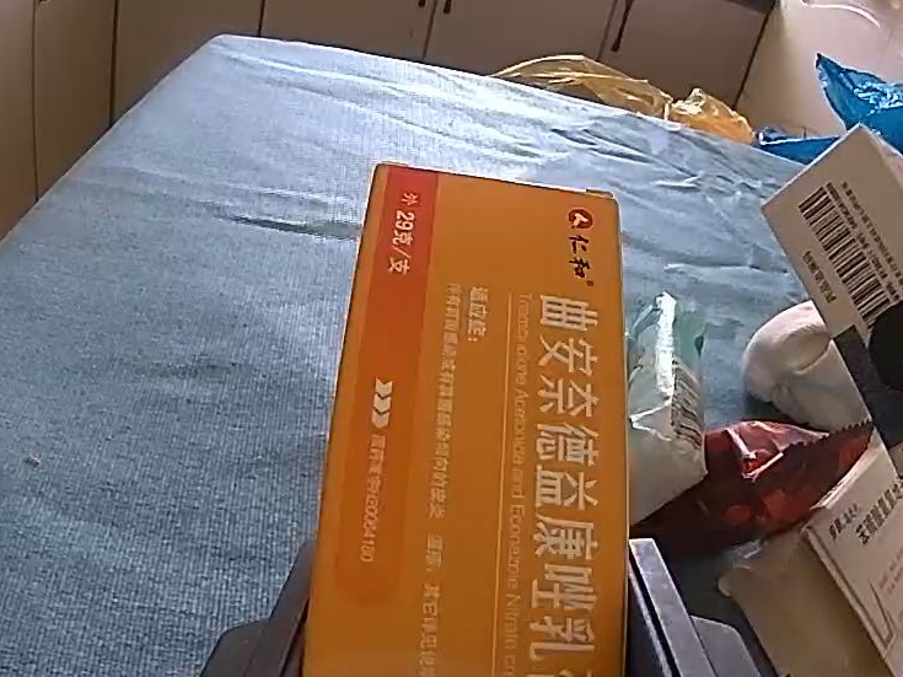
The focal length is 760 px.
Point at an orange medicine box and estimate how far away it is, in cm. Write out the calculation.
Position in the image: (478, 482)
Opposite edges: (322, 483), (626, 498)
Apparent size = sqrt((626 - 322)^2 + (498 - 483)^2) = 304 px
Physical size: about 4.5 cm
Distance = focal length * physical size / apparent size = 760 * 4.5 / 304 = 11.2 cm
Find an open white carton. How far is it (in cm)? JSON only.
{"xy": [867, 580], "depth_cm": 17.3}
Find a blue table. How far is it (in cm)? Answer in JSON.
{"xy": [91, 433], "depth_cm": 18.9}
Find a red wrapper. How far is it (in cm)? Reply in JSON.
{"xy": [757, 482], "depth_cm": 16.8}
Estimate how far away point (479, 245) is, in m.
0.126
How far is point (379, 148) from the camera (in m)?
0.391
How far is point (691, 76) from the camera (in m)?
1.544
